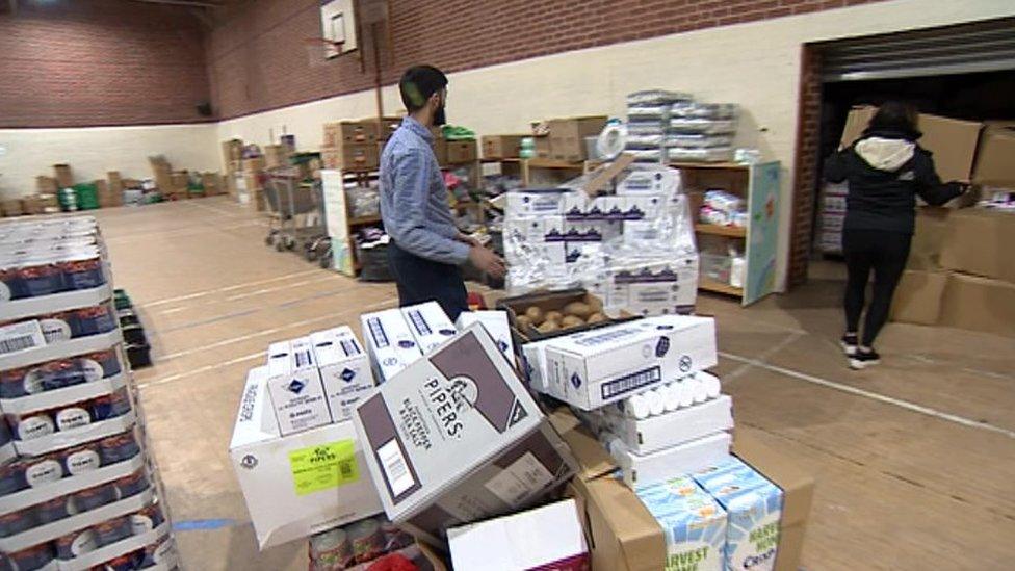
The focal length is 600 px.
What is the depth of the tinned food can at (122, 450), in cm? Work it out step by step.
Edges: (100, 456), (140, 444)
Actual size ~ 11.7 cm
Apparent size = sqrt((140 - 100)**2 + (456 - 444)**2) = 42 px
Depth = focal length * actual size / apparent size = 600 * 11.7 / 42 = 167.1 cm
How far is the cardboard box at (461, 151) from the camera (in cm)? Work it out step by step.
Edges: (445, 151), (478, 151)
Actual size ~ 36.8 cm
Apparent size = 478 - 445 = 33 px
Depth = focal length * actual size / apparent size = 600 * 36.8 / 33 = 669.1 cm
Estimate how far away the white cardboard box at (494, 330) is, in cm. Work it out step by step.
Edges: (455, 324), (518, 364)
Actual size ~ 22.0 cm
Apparent size = sqrt((518 - 455)**2 + (364 - 324)**2) = 75 px
Depth = focal length * actual size / apparent size = 600 * 22.0 / 75 = 176.0 cm
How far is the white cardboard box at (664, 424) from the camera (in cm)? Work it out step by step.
Edges: (592, 420), (732, 401)
Actual size ~ 37.1 cm
Apparent size = sqrt((732 - 592)**2 + (420 - 401)**2) = 141 px
Depth = focal length * actual size / apparent size = 600 * 37.1 / 141 = 157.9 cm
